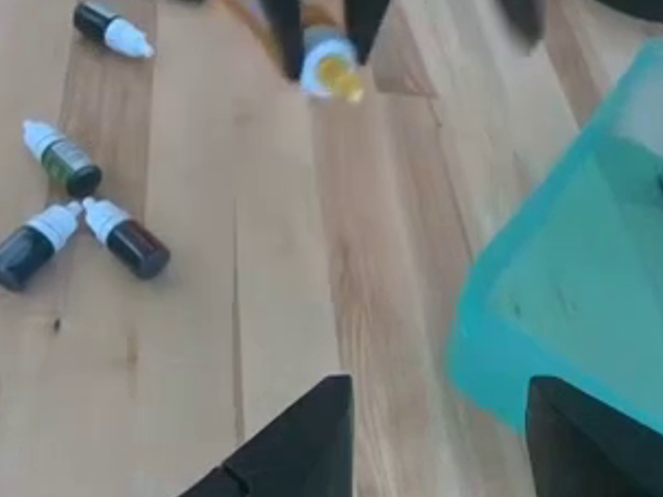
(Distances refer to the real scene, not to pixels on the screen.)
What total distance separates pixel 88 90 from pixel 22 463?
0.688 ft

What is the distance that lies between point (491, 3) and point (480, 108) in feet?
0.403

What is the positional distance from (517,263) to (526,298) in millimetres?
22

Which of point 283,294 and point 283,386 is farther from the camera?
point 283,294

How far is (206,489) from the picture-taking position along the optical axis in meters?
0.070

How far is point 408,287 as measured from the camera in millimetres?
352

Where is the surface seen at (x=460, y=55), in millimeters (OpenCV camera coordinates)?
(87, -129, 478)

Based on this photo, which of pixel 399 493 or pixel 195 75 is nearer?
pixel 399 493

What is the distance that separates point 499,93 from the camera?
460mm

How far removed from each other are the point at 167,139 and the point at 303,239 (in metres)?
0.095

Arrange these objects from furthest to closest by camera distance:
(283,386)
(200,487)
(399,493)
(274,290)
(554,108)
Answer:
(554,108) > (274,290) > (283,386) > (399,493) > (200,487)

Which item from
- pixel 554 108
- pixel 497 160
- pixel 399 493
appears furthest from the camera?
pixel 554 108

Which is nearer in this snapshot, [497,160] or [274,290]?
[274,290]

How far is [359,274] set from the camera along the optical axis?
35.2 centimetres

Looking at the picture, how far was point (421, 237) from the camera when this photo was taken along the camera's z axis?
0.374 m

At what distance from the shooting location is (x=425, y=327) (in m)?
0.340

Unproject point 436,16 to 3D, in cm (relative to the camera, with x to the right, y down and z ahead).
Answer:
(7.4, -16.2, 50.2)

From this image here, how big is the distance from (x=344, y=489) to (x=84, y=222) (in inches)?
11.13

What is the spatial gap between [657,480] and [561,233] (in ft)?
1.116

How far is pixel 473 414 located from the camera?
0.314m

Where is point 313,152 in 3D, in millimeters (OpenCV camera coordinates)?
(-9, -53, 399)

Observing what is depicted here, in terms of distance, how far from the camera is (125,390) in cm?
29.6

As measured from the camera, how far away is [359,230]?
37.0cm
